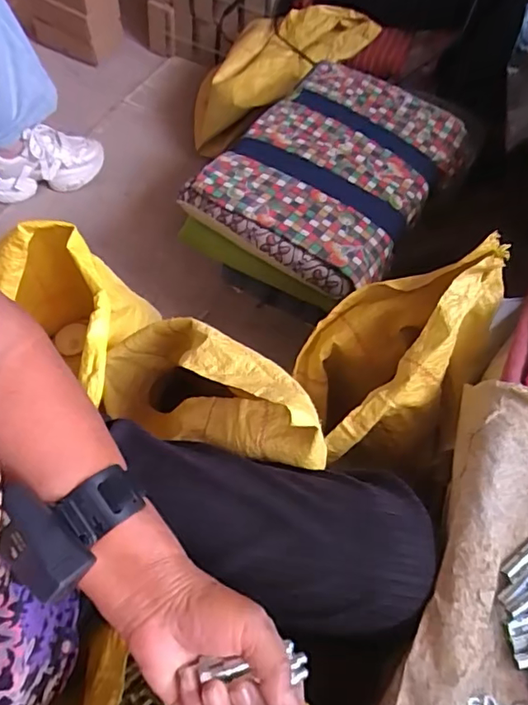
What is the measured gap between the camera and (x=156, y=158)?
1.252 metres

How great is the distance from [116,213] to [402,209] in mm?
676

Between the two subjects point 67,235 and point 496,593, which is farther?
point 67,235

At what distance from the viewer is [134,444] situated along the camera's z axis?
45.4 centimetres

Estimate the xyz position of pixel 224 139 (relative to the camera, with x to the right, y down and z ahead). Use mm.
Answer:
(-87, -471, 1146)

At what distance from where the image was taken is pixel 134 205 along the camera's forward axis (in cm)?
117.8

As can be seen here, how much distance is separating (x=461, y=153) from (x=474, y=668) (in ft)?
2.536

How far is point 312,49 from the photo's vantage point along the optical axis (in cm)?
103.7

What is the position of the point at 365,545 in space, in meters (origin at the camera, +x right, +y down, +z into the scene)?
(0.072, 0.137, 0.375)

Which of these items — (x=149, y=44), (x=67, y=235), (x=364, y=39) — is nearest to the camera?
(x=67, y=235)

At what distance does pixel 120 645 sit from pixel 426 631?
0.238m

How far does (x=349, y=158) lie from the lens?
805mm

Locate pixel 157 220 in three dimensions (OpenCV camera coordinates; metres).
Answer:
(-0.228, -0.285, 1.119)

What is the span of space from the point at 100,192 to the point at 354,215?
2.330ft

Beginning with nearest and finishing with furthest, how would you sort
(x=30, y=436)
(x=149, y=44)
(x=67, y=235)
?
(x=30, y=436), (x=67, y=235), (x=149, y=44)

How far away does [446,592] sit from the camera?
0.376 m

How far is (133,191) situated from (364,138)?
592mm

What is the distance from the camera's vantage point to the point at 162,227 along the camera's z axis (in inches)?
43.47

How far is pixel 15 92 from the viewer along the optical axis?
1011 mm

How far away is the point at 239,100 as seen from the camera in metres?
1.080

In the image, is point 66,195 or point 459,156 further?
point 66,195

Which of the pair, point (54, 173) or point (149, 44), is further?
point (149, 44)

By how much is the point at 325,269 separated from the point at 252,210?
135 mm
